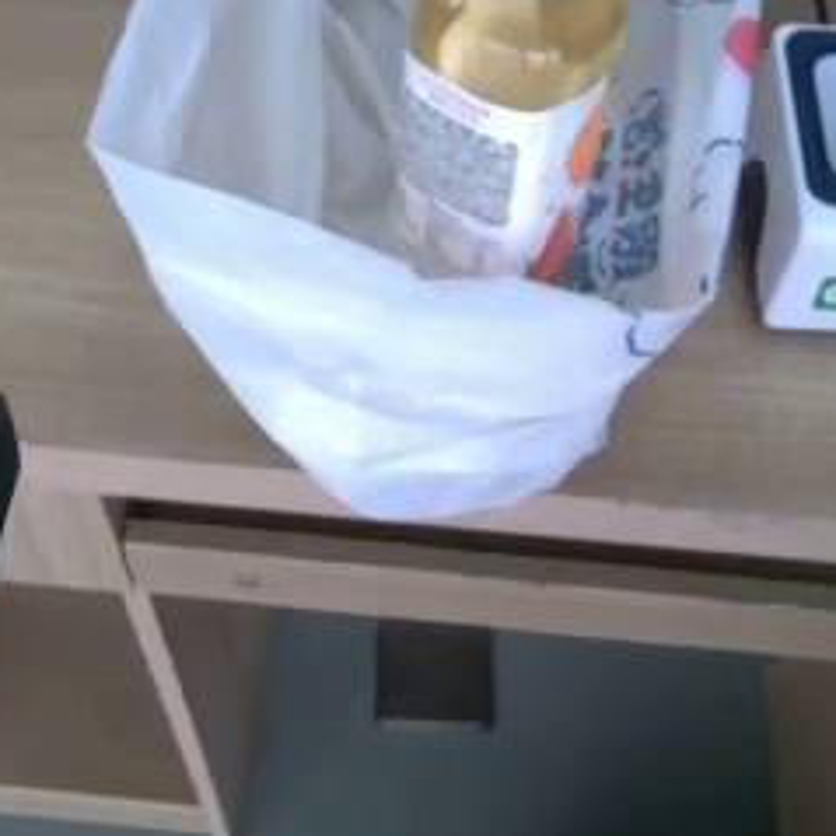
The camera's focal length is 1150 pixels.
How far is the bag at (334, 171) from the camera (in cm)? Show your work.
Real size: about 21.1 cm
Edge pixels: (103, 171), (736, 171)
Size in the image = 736 - 103 = 633 px
Distance from the camera = focal length * real size / size in the image = 1150 * 21.1 / 633 = 38.3 cm
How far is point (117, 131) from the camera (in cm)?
37.0
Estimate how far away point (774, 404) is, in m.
0.44
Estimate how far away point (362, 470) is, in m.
0.38
